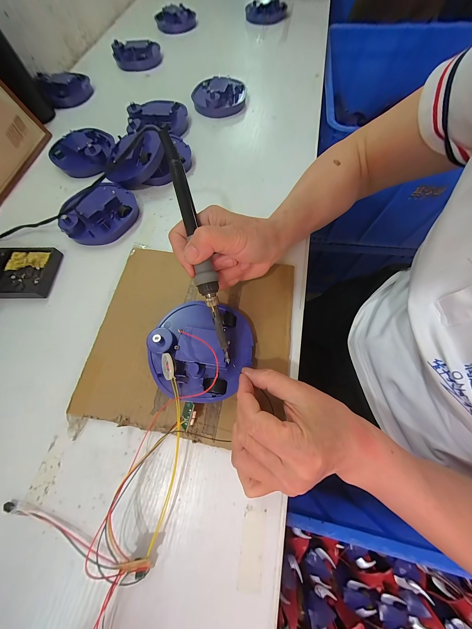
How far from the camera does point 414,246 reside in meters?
0.690

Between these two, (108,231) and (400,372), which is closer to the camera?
(400,372)

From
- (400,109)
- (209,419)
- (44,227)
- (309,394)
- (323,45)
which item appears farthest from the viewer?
(323,45)

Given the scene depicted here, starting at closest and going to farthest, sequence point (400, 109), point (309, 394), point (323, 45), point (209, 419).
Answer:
point (309, 394) → point (209, 419) → point (400, 109) → point (323, 45)

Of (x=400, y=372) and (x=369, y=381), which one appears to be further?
(x=369, y=381)

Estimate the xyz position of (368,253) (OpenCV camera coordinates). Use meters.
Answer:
(0.488, -0.225, 0.756)

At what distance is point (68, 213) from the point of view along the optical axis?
289mm

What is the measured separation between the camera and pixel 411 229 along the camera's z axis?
65.0cm

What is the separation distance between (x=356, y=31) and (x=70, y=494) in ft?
3.925

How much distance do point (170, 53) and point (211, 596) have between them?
102.1cm

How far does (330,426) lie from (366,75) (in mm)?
1062

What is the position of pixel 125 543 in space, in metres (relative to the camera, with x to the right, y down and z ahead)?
(-0.098, 0.204, 0.183)

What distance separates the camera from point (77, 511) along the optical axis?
0.631ft

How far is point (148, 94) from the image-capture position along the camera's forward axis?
553mm

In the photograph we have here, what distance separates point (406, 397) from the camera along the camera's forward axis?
24.9 cm

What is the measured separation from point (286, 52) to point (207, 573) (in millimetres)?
990

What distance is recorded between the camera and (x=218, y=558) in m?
0.180

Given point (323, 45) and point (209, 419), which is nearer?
point (209, 419)

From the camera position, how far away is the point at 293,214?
223 millimetres

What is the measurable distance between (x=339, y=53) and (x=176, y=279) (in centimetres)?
91.1

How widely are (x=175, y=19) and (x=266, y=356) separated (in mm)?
915

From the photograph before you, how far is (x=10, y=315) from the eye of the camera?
0.264m

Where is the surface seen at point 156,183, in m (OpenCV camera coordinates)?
(-0.130, -0.215, 0.338)
